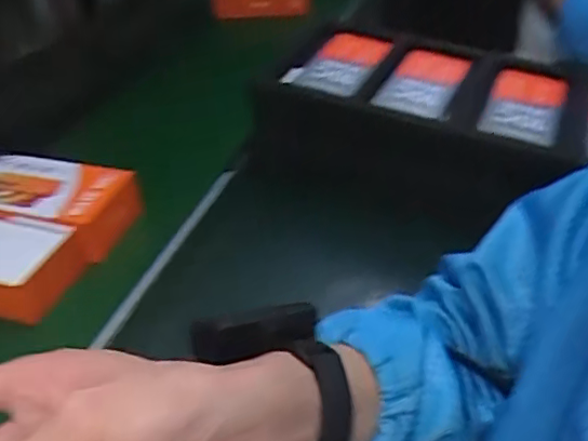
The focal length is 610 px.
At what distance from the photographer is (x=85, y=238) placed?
643 mm

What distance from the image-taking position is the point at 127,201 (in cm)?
68.0

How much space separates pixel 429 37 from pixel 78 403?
0.688 metres

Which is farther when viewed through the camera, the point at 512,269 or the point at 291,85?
the point at 291,85

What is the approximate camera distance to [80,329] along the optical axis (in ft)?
3.202

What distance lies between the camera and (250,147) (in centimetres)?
76.3

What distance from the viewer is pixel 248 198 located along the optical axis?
0.744 metres

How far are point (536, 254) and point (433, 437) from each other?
121 millimetres

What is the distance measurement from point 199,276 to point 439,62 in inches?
15.42

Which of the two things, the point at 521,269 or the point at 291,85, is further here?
the point at 291,85

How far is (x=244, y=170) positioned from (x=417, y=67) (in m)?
0.249

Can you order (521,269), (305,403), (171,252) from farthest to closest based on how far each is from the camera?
(171,252) > (521,269) > (305,403)

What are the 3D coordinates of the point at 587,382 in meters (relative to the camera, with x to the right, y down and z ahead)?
(0.144, 0.079, 0.298)

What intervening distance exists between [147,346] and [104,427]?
41.4cm

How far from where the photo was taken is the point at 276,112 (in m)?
0.718

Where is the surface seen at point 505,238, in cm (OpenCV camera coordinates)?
(13.1, 1.1, 37.8)

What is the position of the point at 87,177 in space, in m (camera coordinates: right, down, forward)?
(-0.237, -0.049, 0.696)

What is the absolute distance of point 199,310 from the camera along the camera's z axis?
67.8 centimetres

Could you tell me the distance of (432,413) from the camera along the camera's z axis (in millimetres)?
327

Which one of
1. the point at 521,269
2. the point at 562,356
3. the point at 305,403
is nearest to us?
the point at 305,403

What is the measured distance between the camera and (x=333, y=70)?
731 mm

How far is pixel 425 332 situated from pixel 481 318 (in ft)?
0.158

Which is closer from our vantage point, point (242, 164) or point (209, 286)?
point (209, 286)
